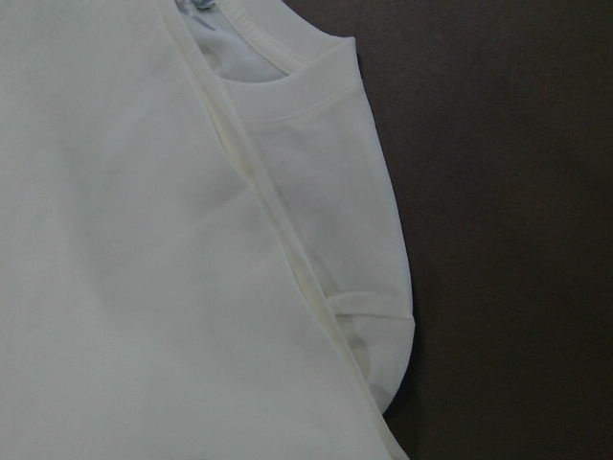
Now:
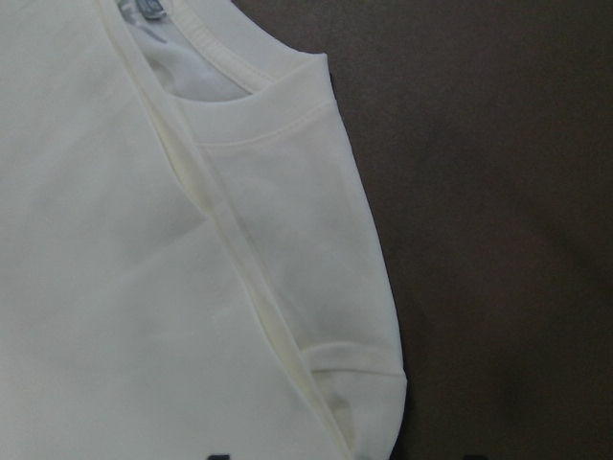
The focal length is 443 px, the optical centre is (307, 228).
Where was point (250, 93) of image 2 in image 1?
[287, 74]
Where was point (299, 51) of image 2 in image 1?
[330, 35]
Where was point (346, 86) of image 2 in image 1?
[372, 66]
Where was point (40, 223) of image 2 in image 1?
[112, 189]
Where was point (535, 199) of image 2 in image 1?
[540, 168]
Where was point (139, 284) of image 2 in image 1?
[193, 240]
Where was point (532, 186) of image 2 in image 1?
[537, 156]
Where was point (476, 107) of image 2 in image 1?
[489, 84]
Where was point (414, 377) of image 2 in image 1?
[424, 323]
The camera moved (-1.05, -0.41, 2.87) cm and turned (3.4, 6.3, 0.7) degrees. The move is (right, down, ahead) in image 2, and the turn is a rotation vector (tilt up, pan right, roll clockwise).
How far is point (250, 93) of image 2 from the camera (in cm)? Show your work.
Same point in image 1: (287, 74)
Lens distortion: small
With the camera's turn undone = (287, 74) rotated by (-3.4, -6.3, -0.7) degrees = (237, 102)
Shift in x = 237 - 250 = -13 px
Pixels from centre = 237 - 307 = -70 px
Depth = (focal length * move right - pixels from centre * move ahead) / shift = (443 * (-1.05) - (-70) * 2.87) / (-13) = (-465.15 - (-200.9)) / (-13) = -264.25 / (-13) = 20.3 cm
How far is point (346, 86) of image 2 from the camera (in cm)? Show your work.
Same point in image 1: (372, 66)
Lens distortion: small
With the camera's turn undone = (372, 66) rotated by (-3.4, -6.3, -0.7) degrees = (320, 96)
Shift in x = 320 - 346 = -26 px
Pixels from centre = 320 - 307 = 13 px
Depth = (focal length * move right - pixels from centre * move ahead) / shift = (443 * (-1.05) - 13 * 2.87) / (-26) = (-465.15 - 37.31) / (-26) = -502.46 / (-26) = 19.3 cm
